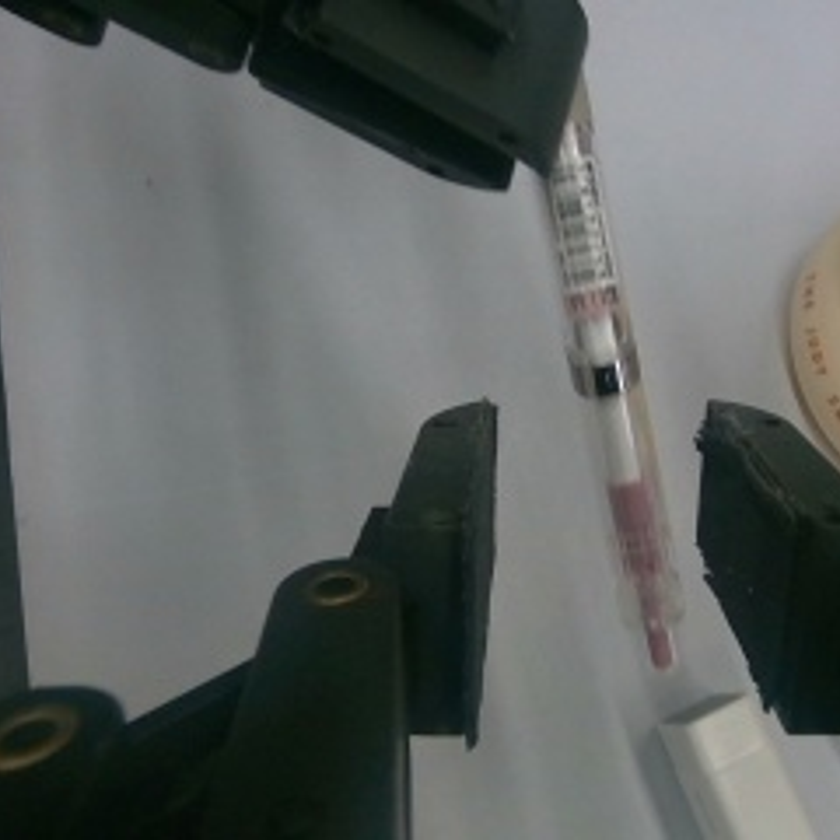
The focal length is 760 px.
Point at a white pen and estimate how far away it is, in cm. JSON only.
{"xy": [600, 337], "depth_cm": 12.2}
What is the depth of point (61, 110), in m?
0.205
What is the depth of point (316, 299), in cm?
20.4
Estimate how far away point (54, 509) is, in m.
0.175
